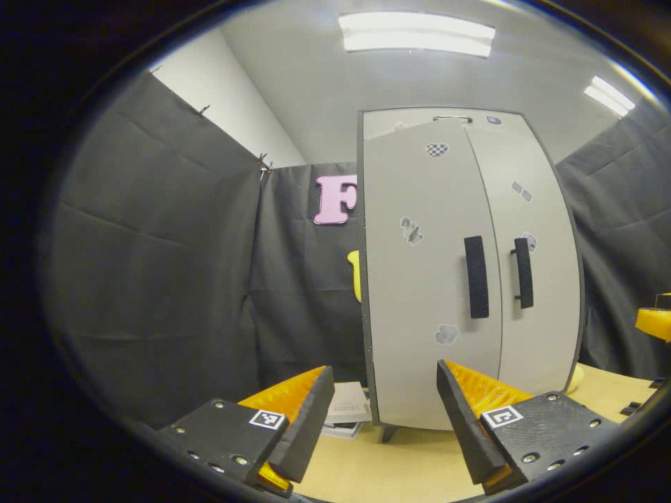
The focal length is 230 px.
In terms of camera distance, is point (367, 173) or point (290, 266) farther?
point (290, 266)

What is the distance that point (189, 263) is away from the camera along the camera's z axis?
2.424ft

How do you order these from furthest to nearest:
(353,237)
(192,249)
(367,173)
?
(353,237) > (192,249) > (367,173)

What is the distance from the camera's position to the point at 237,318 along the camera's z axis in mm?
929

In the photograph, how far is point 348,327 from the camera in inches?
38.67

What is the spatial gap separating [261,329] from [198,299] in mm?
399

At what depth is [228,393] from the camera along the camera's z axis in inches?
27.69

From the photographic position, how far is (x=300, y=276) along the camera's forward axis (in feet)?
3.473

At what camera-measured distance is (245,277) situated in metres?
1.055

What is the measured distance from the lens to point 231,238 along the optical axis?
993 millimetres

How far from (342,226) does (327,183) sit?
0.962 ft

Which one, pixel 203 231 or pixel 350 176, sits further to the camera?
pixel 350 176

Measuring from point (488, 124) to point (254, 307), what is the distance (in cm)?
130.7

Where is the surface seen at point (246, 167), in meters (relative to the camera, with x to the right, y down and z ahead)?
(-0.537, -0.543, 1.145)

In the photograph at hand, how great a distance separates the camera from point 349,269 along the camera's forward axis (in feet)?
3.381

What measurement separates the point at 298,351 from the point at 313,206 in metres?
0.822

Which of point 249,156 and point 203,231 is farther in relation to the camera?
point 249,156

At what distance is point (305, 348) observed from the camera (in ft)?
3.255

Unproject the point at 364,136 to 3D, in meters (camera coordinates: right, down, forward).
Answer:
(0.067, -0.369, 0.552)

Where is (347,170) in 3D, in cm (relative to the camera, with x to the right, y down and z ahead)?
(5.0, -50.7, 116.7)

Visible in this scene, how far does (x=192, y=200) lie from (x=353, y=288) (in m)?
0.841

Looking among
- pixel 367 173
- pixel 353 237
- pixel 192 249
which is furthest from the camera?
pixel 353 237

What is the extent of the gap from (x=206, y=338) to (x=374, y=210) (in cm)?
83.1
